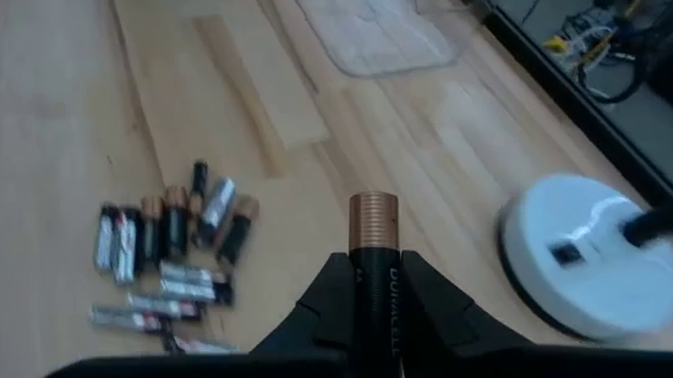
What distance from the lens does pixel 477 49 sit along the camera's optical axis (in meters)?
0.443

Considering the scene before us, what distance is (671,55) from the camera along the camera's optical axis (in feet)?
6.321

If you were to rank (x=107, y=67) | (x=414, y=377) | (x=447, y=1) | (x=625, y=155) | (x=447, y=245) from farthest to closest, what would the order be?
1. (x=447, y=1)
2. (x=625, y=155)
3. (x=107, y=67)
4. (x=447, y=245)
5. (x=414, y=377)

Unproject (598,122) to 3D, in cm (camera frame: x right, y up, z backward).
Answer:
(25.4, 6.4, -39.0)

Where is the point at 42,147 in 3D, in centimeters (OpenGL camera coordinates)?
(-20.7, 2.9, -27.5)

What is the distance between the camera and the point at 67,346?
20.9 cm

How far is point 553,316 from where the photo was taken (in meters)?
0.263

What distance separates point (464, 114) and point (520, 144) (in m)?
0.058

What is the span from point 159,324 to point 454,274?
0.193 meters

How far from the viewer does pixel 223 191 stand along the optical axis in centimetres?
27.0

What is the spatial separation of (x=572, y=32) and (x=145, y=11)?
239.4 centimetres

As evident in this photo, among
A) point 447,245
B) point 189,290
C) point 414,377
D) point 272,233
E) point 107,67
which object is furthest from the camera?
point 107,67

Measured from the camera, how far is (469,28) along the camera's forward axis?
46.4 cm

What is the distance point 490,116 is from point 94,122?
13.34 inches

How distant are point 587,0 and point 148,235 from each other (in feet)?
9.920

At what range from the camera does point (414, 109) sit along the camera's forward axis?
0.369 meters

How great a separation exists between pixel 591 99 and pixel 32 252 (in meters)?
0.482

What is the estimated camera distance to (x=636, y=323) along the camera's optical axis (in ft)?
0.819

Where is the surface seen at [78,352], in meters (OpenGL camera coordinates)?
(-0.140, -0.089, -0.209)

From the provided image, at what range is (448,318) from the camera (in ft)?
0.223

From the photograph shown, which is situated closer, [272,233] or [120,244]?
[120,244]

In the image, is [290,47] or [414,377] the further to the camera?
[290,47]

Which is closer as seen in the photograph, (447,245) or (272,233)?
(272,233)
